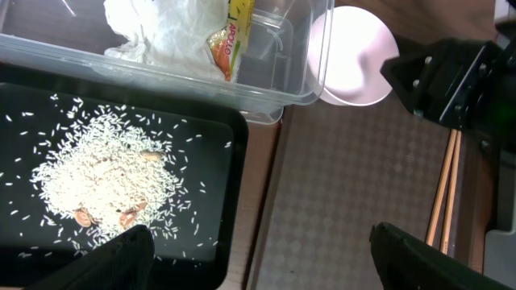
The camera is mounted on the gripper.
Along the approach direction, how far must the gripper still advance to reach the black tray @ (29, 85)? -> Roughly 0.194 m.
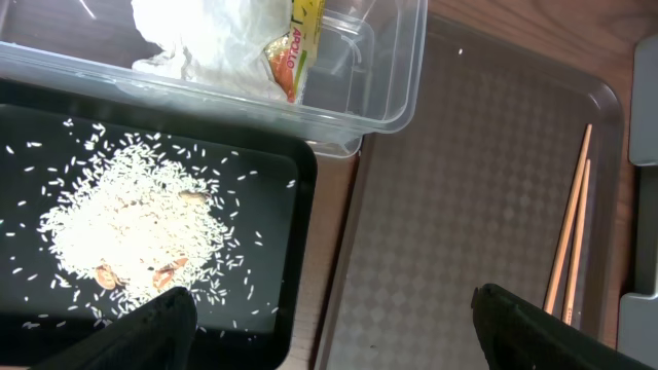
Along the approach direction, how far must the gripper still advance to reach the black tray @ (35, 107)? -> Roughly 0.193 m.
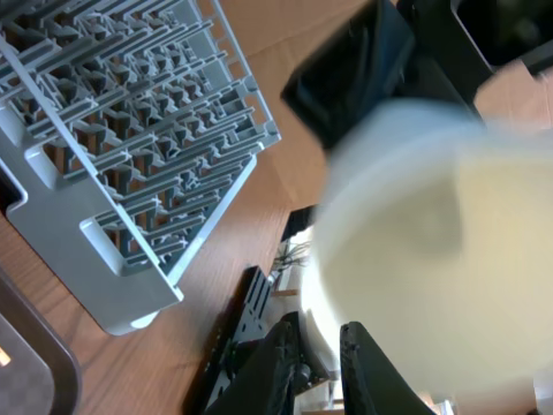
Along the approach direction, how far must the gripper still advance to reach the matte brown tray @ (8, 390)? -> Roughly 0.125 m.
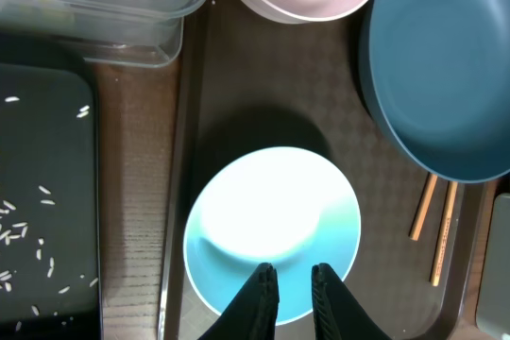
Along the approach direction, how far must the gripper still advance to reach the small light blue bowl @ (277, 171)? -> Roughly 0.134 m.
